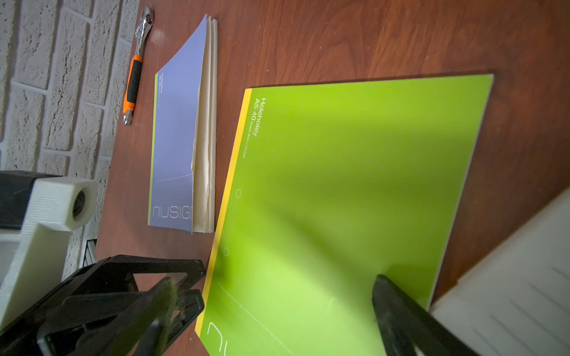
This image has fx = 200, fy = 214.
> Please check if the fingers are aligned to the notebook at <351, 157> within 30 mm.
no
> From the camera, how far is the notebook at <351, 157>?
113 mm
